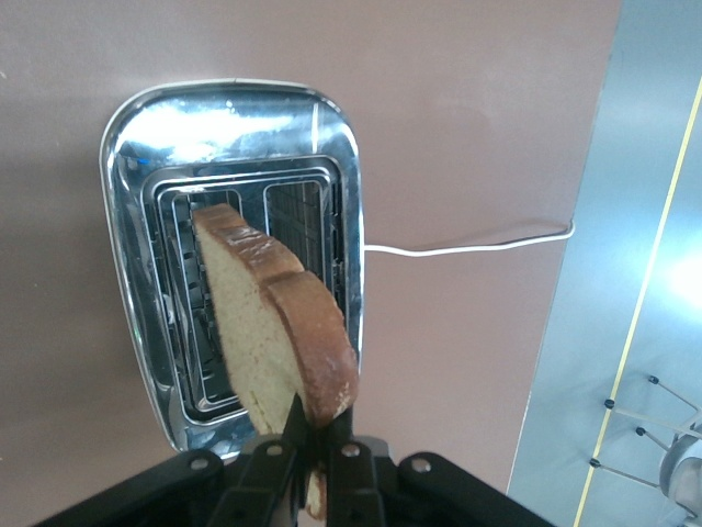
Operator: From the camera, how far is the point at (155, 23)? No need to be exact. Write numbers in words.
Robot: Three hundred fifty-five millimetres.
Operator: Order the point at (44, 388) and the point at (231, 425) by distance to the camera: which is closest?
Robot: The point at (231, 425).
Operator: Can you tell how far the point at (138, 468) is from the camera? No need to be exact. Write numbers in words.
Robot: Four hundred sixty-six millimetres.
